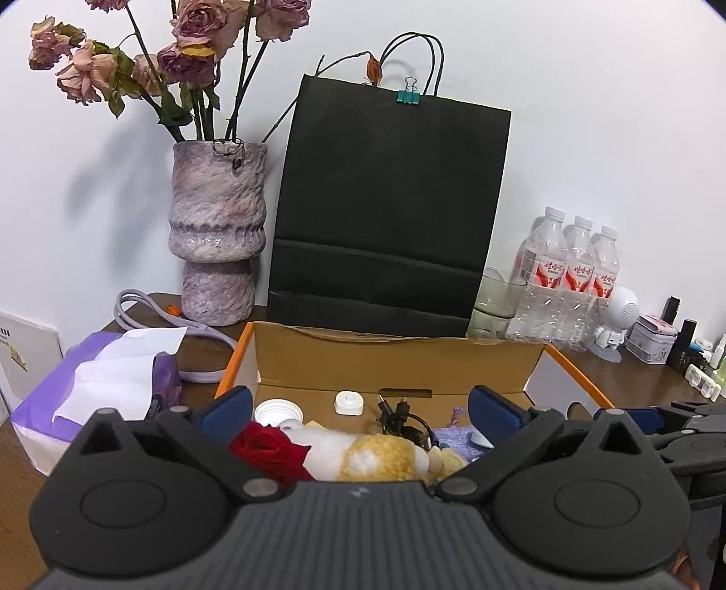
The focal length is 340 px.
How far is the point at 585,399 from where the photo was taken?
27.6cm

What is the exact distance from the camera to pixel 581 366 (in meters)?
0.467

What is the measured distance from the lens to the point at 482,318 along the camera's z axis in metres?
0.477

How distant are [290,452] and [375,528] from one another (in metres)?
0.133

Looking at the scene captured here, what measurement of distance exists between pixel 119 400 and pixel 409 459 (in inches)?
7.59

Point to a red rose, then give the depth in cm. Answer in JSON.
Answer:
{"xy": [268, 449], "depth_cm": 15.9}

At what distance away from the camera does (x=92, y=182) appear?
1.465ft

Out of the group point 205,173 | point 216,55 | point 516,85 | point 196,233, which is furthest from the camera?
point 516,85

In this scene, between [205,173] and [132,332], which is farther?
[205,173]

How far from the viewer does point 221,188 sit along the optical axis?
0.349 m

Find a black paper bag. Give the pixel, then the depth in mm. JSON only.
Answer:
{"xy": [390, 209], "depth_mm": 378}

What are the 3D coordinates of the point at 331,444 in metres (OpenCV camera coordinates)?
(-0.019, 0.090, 0.206)

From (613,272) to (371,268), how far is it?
420mm

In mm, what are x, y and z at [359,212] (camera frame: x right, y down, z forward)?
(-2, -107, 379)

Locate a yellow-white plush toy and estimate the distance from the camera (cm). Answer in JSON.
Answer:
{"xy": [381, 459], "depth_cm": 19.3}

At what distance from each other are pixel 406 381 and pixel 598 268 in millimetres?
392

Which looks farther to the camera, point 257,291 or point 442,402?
point 257,291

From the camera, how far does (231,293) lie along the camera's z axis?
422 millimetres

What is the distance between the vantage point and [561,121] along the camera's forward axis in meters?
0.418

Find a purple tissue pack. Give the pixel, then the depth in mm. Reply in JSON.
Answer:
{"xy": [100, 400], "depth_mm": 168}

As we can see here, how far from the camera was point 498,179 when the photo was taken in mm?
348
